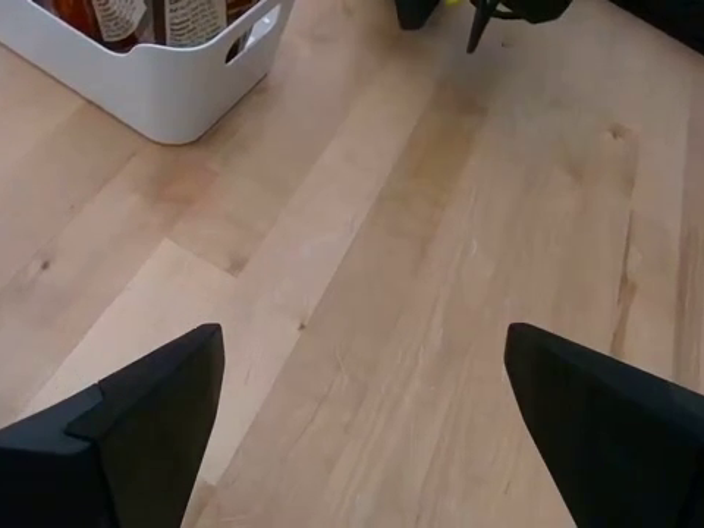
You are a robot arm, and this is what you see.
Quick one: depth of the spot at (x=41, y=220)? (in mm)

242 mm

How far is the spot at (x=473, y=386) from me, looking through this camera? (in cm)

28.2 cm

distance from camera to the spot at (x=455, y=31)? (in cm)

44.5 cm

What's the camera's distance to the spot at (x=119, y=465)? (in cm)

6.1 cm

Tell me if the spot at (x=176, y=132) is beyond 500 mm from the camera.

no

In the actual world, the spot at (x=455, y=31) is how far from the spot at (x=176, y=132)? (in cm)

29.3 cm

